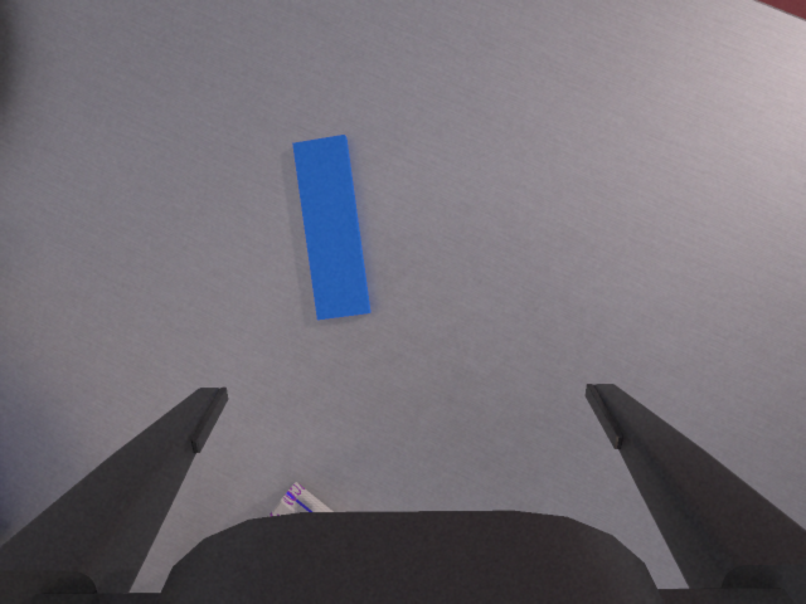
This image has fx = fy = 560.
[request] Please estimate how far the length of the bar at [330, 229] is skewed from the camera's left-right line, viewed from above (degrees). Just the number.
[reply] 82
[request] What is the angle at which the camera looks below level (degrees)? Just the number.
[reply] 84
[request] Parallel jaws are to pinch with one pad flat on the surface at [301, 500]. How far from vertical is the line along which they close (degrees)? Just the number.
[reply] 90
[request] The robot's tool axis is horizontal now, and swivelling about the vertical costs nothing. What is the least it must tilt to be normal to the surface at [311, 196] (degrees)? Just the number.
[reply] 90
